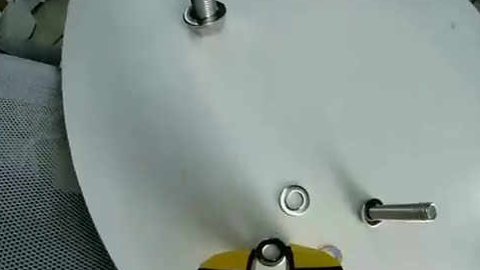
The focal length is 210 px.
In reality, the small washer at column 293, row 189 is 1.9 centimeters wide.
The camera sees the small washer at column 293, row 189 at a depth of 13.2 centimeters.
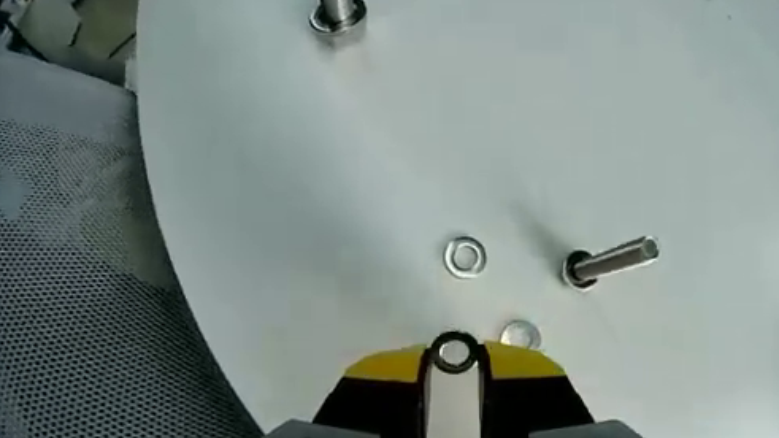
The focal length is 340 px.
The camera sees the small washer at column 465, row 259 at a depth of 15.3 centimeters.
